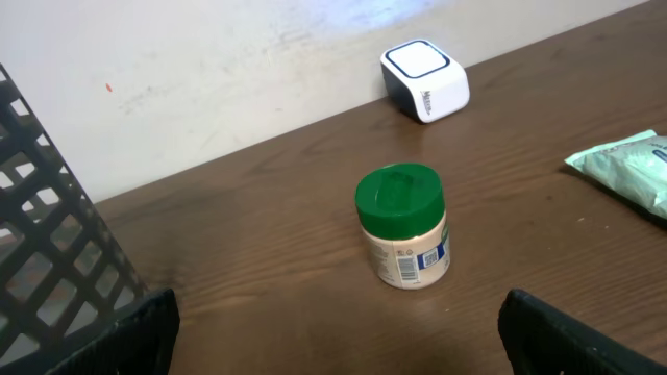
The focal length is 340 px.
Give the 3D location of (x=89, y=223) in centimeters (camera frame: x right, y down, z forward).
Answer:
(-16.8, 2.4, 22.8)

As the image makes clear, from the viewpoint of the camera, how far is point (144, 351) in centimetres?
8.4

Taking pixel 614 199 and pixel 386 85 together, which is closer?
pixel 614 199

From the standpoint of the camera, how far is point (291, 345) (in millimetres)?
268

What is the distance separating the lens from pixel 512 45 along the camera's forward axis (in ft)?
2.06

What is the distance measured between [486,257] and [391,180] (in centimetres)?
10.8

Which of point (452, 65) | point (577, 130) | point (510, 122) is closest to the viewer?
point (577, 130)

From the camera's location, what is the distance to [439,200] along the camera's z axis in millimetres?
241

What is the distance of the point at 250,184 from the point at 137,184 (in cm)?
24.6

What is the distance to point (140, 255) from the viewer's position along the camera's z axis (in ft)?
1.39

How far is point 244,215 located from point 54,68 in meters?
0.35

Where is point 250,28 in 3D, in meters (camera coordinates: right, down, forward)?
(-0.130, -0.243, 0.513)

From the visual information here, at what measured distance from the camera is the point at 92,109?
51.6 centimetres

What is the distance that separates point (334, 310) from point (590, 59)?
557 millimetres

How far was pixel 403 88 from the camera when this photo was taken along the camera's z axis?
0.48 metres

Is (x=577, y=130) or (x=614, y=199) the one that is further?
(x=577, y=130)

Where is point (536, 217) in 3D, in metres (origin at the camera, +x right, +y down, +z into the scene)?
(0.182, 0.027, 0.305)

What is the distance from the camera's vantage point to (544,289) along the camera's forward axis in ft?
0.81

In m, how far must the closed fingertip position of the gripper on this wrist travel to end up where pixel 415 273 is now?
0.18

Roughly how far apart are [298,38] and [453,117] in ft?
0.89

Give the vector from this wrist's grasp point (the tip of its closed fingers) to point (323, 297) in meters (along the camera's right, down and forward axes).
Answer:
(-0.010, 0.063, 0.202)

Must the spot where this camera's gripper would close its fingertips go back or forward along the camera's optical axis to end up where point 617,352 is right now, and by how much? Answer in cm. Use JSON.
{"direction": "back", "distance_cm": 3.4}

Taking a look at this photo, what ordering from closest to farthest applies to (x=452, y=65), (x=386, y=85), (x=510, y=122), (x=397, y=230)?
(x=397, y=230) < (x=510, y=122) < (x=452, y=65) < (x=386, y=85)

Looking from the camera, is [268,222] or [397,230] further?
[268,222]

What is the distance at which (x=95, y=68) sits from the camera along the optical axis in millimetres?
491

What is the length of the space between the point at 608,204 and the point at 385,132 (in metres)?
0.29

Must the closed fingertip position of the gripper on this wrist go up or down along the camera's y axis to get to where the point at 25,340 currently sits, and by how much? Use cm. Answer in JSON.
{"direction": "down", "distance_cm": 4.4}
